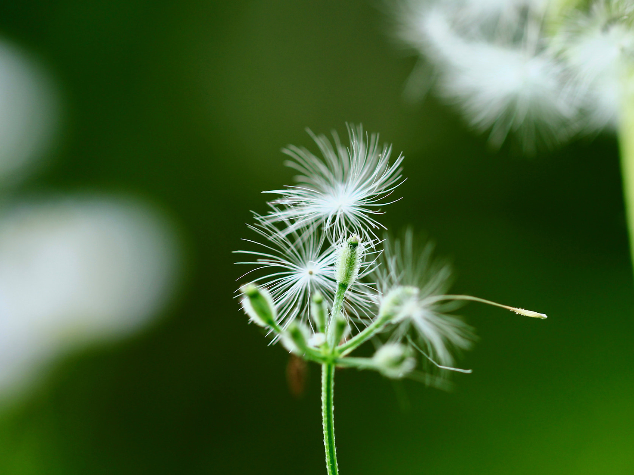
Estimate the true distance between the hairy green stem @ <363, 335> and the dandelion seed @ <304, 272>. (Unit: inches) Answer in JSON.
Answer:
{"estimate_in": 0.6}
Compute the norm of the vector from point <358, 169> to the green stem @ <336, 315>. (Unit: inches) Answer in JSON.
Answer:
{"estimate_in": 0.7}
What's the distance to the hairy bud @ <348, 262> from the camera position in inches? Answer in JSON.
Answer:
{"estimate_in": 2.5}
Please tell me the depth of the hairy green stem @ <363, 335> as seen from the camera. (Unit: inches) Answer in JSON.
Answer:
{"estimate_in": 2.5}
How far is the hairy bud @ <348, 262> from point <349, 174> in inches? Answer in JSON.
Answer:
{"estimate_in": 0.6}
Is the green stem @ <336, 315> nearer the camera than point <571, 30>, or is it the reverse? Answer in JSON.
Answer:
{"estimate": "green stem @ <336, 315>"}
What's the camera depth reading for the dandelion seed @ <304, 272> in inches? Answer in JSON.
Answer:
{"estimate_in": 3.0}
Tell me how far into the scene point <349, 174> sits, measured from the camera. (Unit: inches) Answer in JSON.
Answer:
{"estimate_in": 3.0}
